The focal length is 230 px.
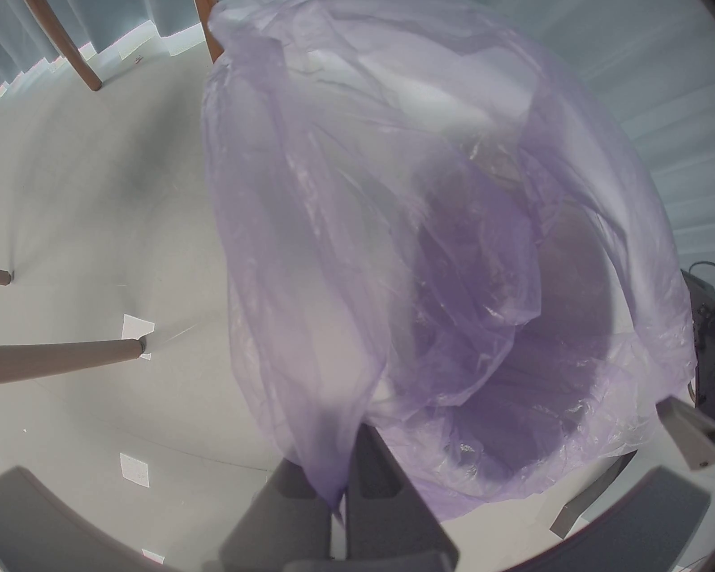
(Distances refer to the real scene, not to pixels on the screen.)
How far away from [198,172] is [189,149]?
47mm

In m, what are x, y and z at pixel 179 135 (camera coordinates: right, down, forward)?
(-0.270, -0.239, 0.260)

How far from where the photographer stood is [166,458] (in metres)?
0.217

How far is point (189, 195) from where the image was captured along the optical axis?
10.41 inches

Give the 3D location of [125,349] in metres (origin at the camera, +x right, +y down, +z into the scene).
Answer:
(-0.269, 0.075, 0.188)

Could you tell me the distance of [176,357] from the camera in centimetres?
24.5

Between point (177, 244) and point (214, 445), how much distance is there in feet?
0.940

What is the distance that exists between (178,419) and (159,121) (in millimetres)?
466

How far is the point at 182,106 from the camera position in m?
0.260

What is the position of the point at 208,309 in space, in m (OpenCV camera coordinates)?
(-0.193, 0.030, 0.265)

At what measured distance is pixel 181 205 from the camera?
26.1 centimetres

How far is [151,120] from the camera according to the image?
9.61 inches

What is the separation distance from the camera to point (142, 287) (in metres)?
0.240

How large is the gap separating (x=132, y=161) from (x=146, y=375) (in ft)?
1.081

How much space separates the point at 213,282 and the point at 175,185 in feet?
0.517

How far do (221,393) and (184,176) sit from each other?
1.023ft

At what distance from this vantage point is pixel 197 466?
23.2 cm

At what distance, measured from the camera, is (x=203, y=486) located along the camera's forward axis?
0.229 metres
